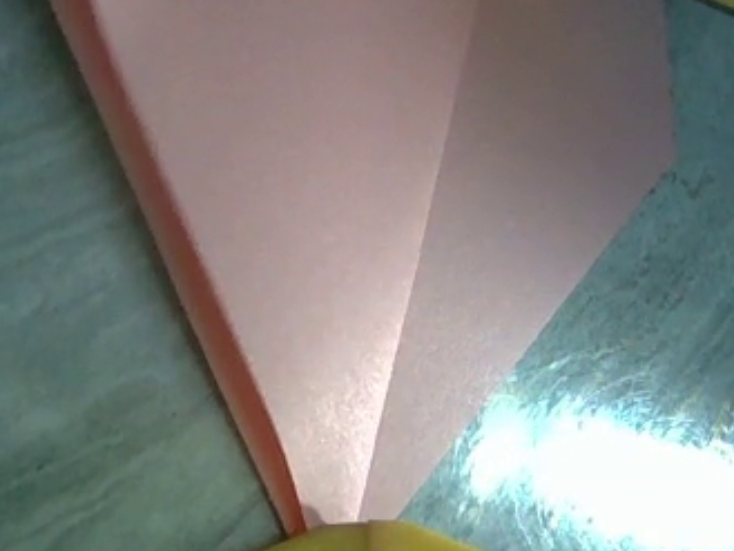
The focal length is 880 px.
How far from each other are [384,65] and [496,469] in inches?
2.46

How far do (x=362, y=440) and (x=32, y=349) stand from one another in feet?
0.142

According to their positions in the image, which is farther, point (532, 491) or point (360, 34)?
point (532, 491)

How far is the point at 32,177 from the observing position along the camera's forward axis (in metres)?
0.060

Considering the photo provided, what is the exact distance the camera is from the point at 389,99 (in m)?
0.088

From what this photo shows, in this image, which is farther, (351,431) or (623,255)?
(623,255)

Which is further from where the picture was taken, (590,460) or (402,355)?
(590,460)

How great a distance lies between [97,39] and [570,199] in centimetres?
7.9

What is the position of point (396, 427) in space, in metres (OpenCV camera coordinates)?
(0.003, 0.017, 0.102)

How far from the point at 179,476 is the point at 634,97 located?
0.092 meters

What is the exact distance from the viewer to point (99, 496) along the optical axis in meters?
0.071

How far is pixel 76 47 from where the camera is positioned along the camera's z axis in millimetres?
61

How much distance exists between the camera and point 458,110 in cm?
9.8

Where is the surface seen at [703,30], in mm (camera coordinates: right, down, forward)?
(58, -42, 150)

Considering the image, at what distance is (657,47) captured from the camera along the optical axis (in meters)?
0.137

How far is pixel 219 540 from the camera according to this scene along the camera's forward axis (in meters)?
0.083

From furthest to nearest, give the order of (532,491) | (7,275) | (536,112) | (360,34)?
(532,491)
(536,112)
(360,34)
(7,275)

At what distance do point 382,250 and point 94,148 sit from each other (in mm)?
37

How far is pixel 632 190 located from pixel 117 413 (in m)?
0.097

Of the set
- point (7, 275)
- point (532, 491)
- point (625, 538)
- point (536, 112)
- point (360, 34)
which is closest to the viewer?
point (7, 275)

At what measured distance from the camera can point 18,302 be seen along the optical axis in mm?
62

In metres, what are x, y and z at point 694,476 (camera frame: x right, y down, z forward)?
(0.073, 0.045, 0.199)

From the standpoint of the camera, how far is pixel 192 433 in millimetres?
77
